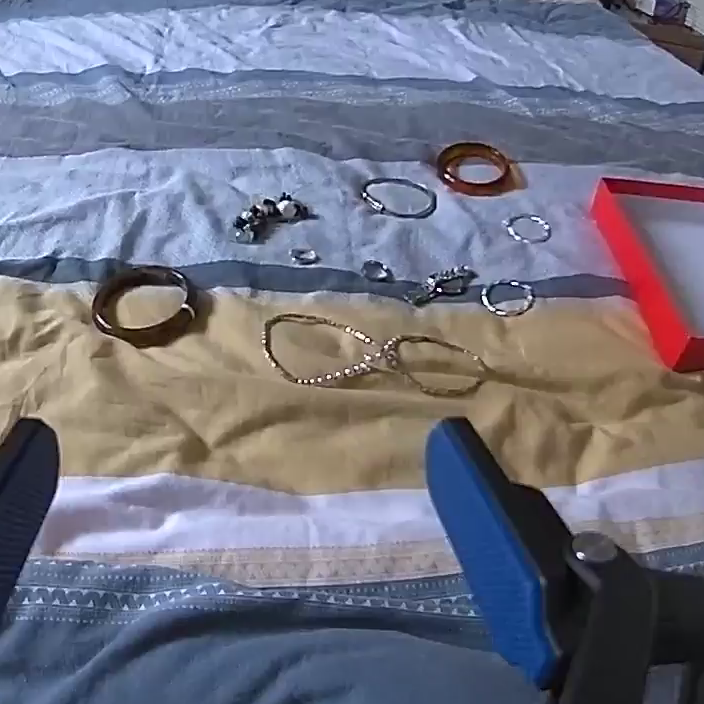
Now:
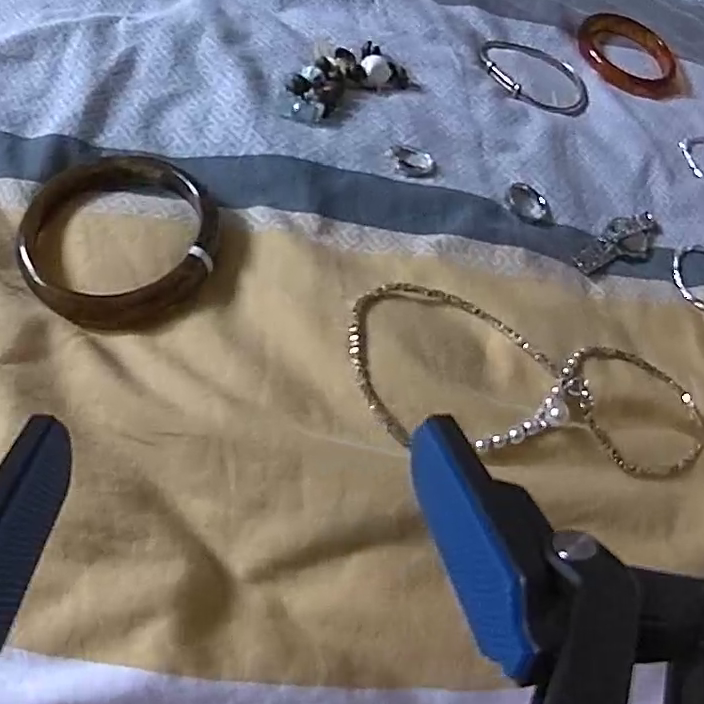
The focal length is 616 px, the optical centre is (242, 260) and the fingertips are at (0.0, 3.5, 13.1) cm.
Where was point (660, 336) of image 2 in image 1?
[464, 330]
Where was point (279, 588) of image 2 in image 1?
[230, 448]
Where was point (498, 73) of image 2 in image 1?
[370, 200]
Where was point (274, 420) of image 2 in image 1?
[224, 372]
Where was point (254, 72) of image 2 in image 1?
[215, 218]
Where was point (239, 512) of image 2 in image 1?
[209, 412]
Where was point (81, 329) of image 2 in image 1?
[130, 344]
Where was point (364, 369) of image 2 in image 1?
[269, 350]
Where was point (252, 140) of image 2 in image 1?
[213, 254]
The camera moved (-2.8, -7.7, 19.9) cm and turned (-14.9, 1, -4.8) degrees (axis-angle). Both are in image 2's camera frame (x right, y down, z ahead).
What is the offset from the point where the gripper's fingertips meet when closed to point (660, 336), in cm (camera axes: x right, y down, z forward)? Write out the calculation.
Match in image 1: (464, 330)
Lens distortion: too large to triangulate
Depth ~ 21.0 cm
Right of the camera ~ 17.2 cm
Down from the camera ~ 3.1 cm
From the fingertips = (right, down, depth) - fingertips = (17.2, 3.1, 21.0) - (0.0, 3.5, 13.1) = (17.2, -0.4, 7.9) cm
Between the fingers? no
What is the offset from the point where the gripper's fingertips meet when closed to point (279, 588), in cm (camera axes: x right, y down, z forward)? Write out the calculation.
Match in image 1: (230, 448)
Lens distortion: too large to triangulate
Depth ~ 15.2 cm
Right of the camera ~ 1.0 cm
Down from the camera ~ 9.0 cm
From the fingertips = (right, down, depth) - fingertips = (1.0, 9.0, 15.2) - (0.0, 3.5, 13.1) = (1.0, 5.5, 2.1) cm
Between the fingers? no
